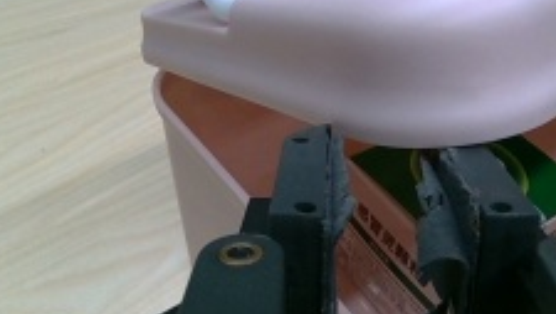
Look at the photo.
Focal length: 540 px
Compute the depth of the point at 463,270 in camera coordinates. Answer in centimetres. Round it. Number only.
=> 8
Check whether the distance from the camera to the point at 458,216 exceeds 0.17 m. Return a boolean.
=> False
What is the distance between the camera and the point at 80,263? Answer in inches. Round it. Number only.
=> 12
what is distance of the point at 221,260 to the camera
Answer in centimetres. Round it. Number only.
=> 7
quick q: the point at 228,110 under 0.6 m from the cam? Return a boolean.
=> True
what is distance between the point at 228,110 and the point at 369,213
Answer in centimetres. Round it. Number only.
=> 8
